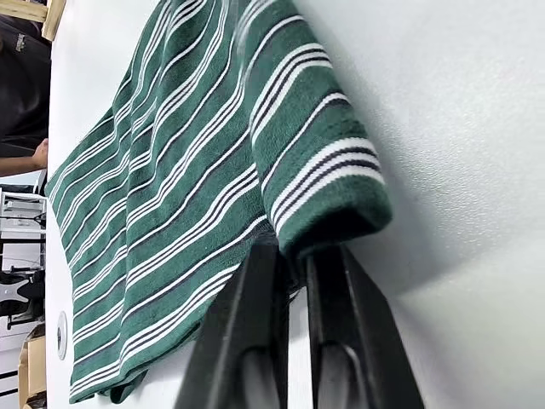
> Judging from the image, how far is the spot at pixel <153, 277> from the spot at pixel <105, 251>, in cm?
11.5 cm
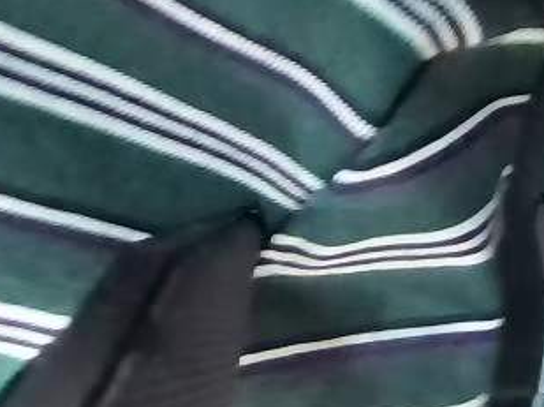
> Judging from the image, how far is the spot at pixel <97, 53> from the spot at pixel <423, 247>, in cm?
6.5 cm
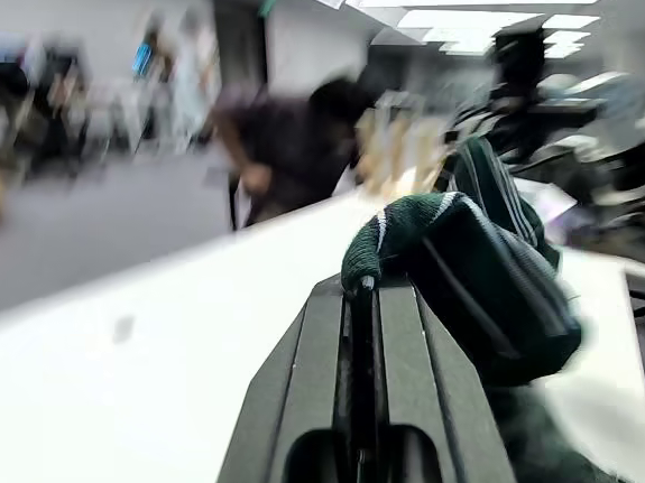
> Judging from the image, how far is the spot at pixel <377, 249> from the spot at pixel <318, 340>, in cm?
3.1 cm
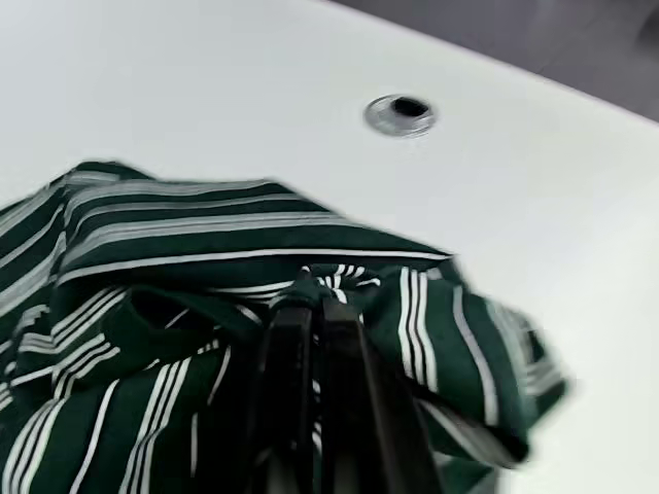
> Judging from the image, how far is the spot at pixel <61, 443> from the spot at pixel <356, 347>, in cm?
11.8 cm
